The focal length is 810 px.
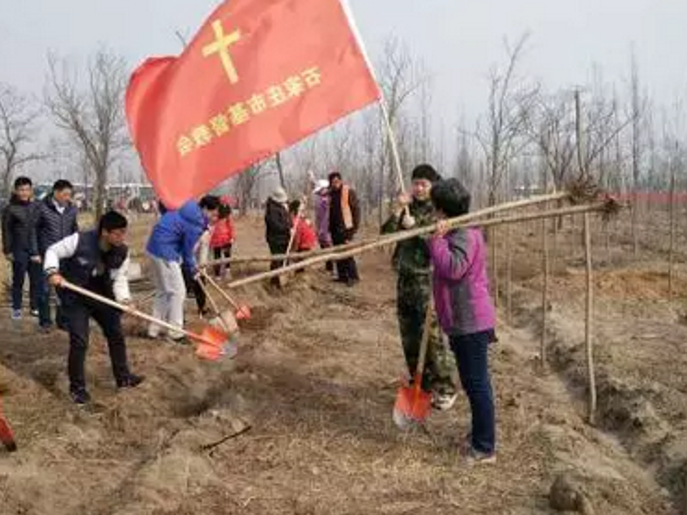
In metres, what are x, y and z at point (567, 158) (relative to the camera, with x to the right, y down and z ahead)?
(2.60, -1.16, 9.62)

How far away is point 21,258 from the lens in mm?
9444

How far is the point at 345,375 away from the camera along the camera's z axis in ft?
24.8

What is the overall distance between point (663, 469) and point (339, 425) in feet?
7.14

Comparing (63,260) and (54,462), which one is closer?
(54,462)

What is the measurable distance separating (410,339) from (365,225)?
23.2 m

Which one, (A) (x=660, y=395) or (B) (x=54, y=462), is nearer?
(B) (x=54, y=462)

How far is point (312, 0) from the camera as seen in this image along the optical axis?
4.82 m

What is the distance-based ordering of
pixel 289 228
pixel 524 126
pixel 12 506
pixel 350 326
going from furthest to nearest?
pixel 524 126
pixel 289 228
pixel 350 326
pixel 12 506

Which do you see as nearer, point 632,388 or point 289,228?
point 632,388

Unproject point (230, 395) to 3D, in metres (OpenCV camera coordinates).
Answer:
(-0.93, 1.13, 6.69)

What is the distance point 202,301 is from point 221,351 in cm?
331

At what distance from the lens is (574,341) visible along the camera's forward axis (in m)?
9.17

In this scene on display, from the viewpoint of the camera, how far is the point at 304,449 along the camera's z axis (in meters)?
5.56

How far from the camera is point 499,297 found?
43.3 feet

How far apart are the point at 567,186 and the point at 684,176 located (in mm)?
24456

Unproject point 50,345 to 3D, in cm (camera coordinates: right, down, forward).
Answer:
(-316, 95, 868)

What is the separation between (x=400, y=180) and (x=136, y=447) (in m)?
2.81

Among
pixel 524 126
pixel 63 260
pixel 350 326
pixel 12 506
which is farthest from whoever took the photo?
pixel 524 126

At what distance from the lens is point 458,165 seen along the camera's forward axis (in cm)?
3178

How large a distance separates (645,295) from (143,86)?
950 cm

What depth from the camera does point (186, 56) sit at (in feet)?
15.6

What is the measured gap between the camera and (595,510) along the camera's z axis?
14.8 feet
